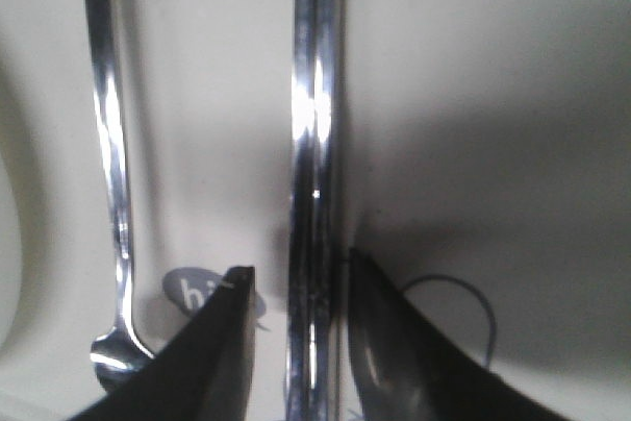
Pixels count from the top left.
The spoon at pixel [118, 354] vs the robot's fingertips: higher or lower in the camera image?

lower

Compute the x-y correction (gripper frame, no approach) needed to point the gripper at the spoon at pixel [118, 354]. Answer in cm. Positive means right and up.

(-5.2, -3.0)

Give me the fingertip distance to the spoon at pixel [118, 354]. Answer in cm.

6.3

